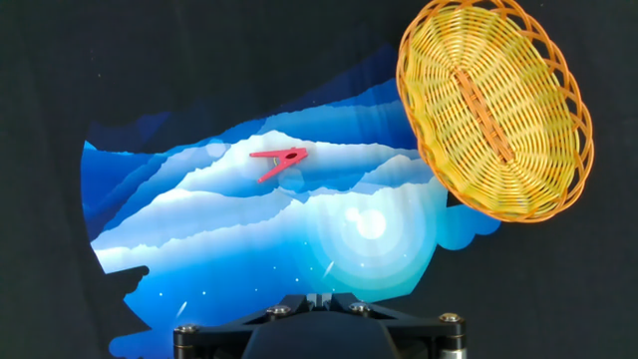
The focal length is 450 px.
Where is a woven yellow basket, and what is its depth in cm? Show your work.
Pixel: (496, 111)
Edges: (418, 140), (571, 76)
Apparent size = √((571 - 418)² + (140 - 76)²) = 166 px
Physical size ≈ 14.4 cm
Distance from the camera = focal length · physical size / apparent size = 450 · 14.4 / 166 = 39.0 cm
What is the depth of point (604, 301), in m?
0.44
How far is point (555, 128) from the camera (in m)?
0.42
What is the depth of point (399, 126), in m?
0.45
